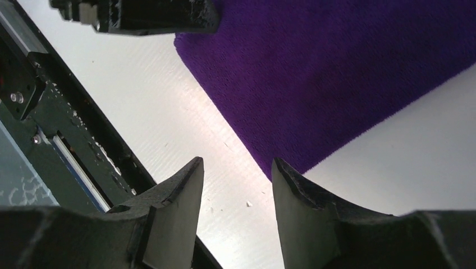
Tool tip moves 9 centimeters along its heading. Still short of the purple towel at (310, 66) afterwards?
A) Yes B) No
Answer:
B)
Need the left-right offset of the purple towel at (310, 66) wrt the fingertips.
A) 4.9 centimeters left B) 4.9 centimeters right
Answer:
B)
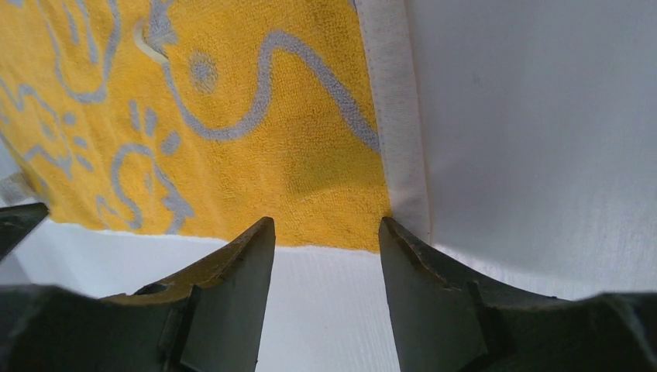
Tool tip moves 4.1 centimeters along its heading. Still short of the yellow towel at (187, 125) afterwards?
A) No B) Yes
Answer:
B)
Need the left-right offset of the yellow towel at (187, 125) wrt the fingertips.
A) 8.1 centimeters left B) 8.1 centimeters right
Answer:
A)
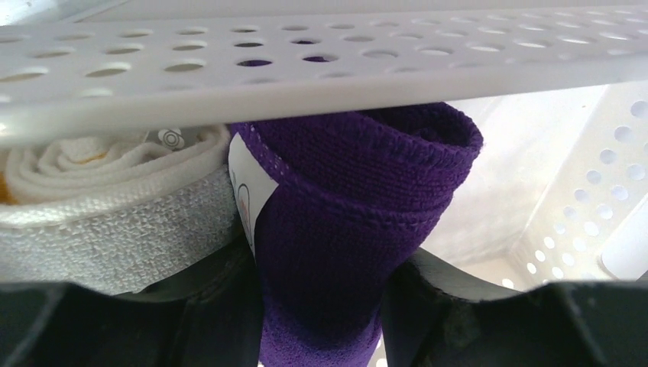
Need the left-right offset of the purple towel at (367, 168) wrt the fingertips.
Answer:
1.1 centimeters right
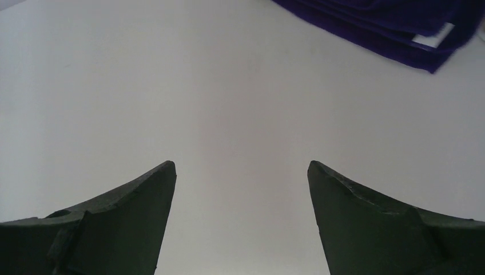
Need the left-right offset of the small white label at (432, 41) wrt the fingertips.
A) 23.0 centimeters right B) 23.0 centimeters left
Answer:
A)
